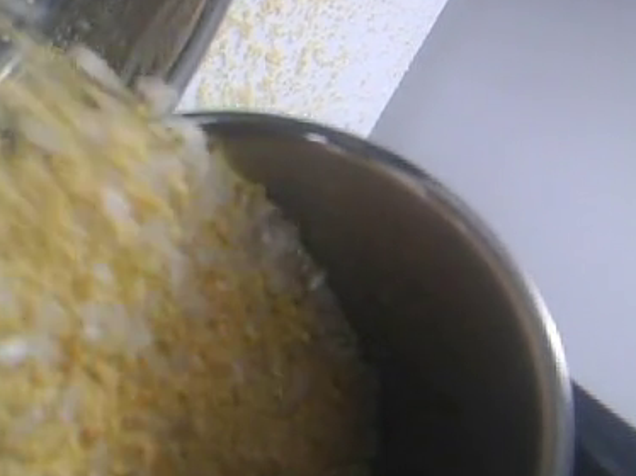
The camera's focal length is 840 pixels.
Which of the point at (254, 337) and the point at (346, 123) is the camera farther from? The point at (346, 123)
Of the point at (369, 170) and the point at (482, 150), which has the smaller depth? The point at (369, 170)
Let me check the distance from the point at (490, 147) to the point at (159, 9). About 780 mm
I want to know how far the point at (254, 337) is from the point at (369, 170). About 22 mm
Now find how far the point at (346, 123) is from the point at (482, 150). About 464 mm
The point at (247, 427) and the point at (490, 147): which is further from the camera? The point at (490, 147)
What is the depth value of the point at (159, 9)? About 189 mm
